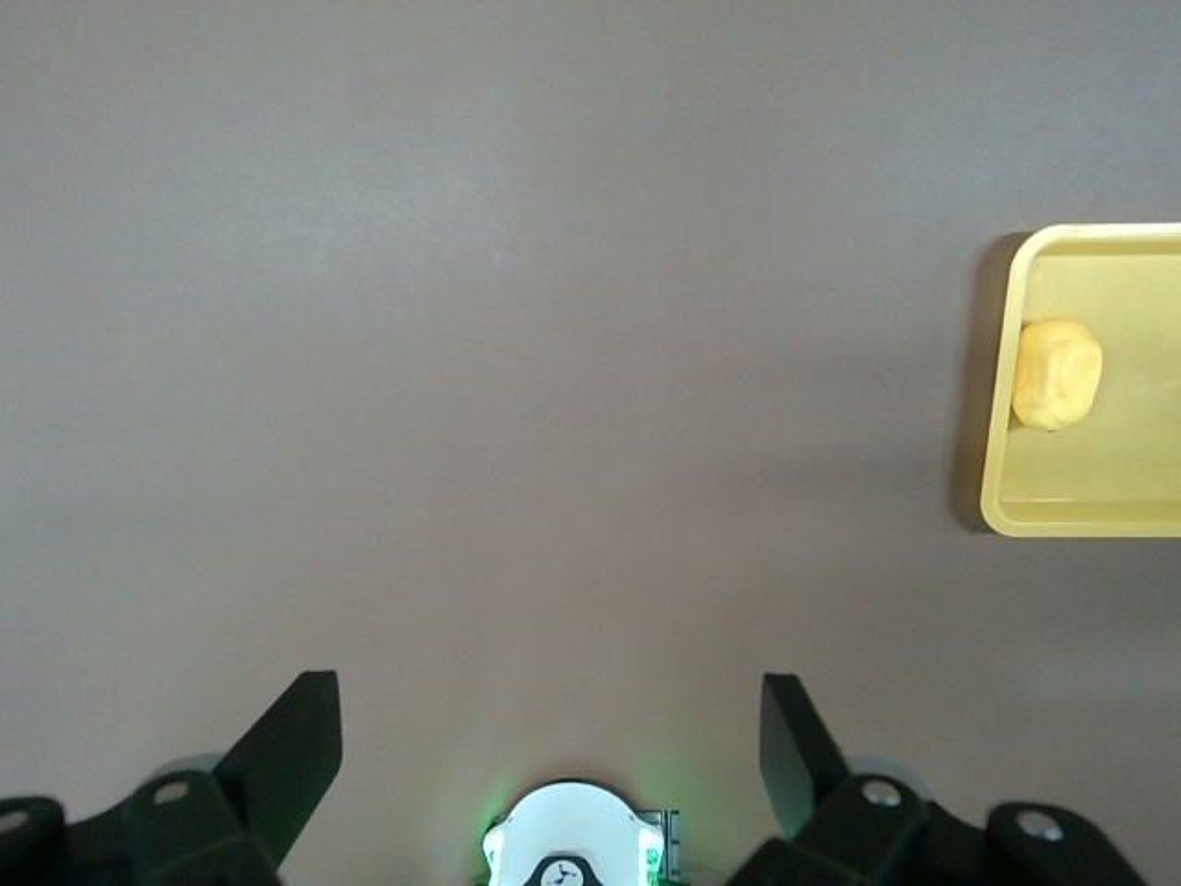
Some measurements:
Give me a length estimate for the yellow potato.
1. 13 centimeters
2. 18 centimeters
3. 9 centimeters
3.
